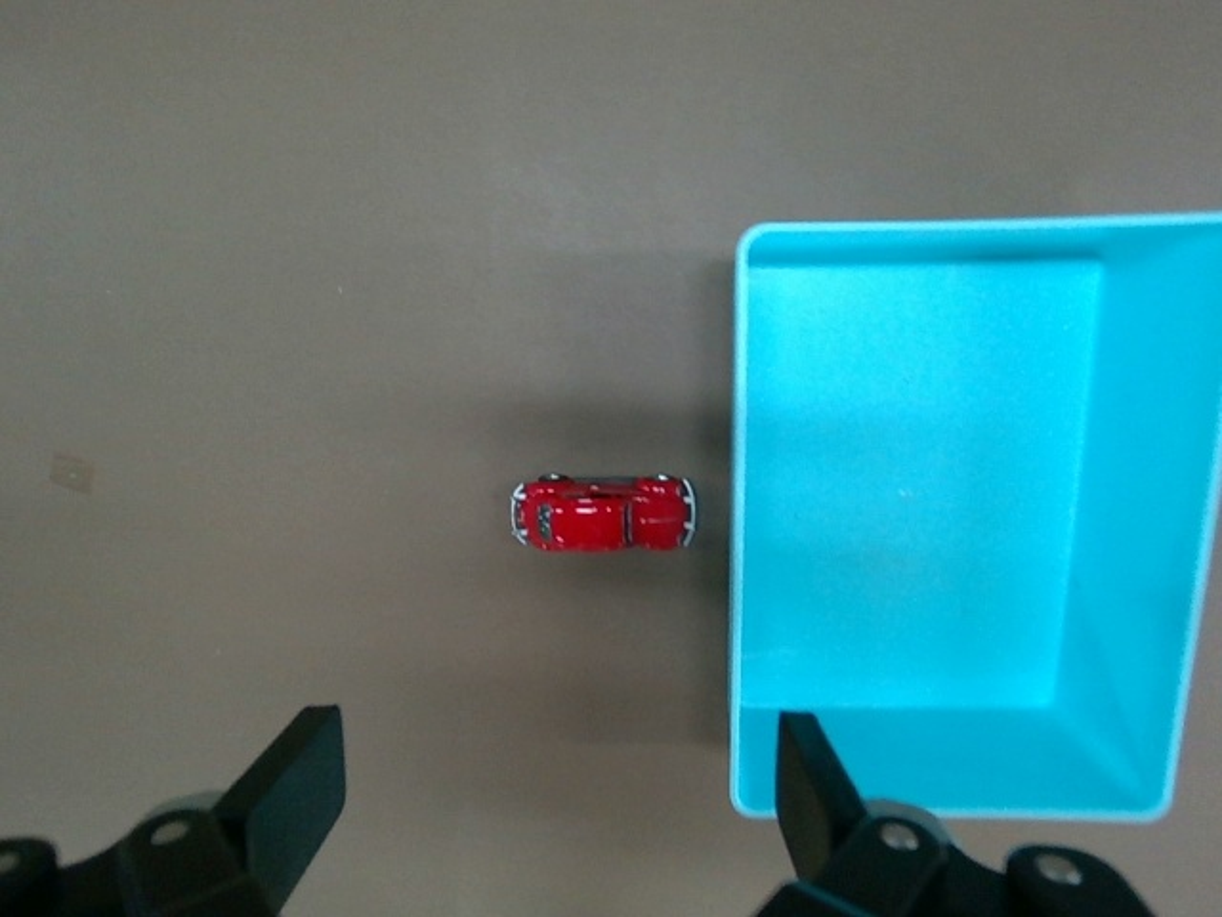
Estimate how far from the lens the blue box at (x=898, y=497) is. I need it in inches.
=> 18.5 in.
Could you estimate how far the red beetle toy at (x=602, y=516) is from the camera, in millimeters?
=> 443 mm.
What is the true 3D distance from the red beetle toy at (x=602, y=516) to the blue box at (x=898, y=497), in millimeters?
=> 191 mm.
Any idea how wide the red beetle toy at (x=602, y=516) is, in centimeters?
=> 4.7 cm.
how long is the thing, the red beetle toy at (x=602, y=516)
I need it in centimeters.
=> 11.5 cm.
